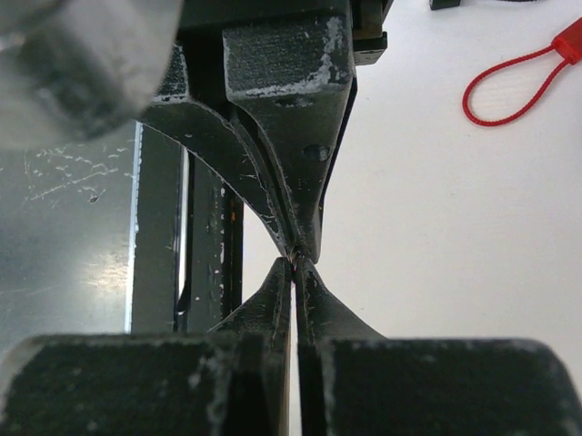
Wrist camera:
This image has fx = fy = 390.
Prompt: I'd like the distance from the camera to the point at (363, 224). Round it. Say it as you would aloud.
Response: Seventeen inches

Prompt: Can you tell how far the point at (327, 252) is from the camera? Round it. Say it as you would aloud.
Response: Seventeen inches

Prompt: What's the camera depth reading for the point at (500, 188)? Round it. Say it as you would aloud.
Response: Fifteen inches

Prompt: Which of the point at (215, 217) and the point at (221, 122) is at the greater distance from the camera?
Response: The point at (215, 217)

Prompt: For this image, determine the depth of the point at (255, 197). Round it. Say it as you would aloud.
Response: Five inches

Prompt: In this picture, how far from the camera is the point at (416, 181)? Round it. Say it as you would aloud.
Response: Sixteen inches

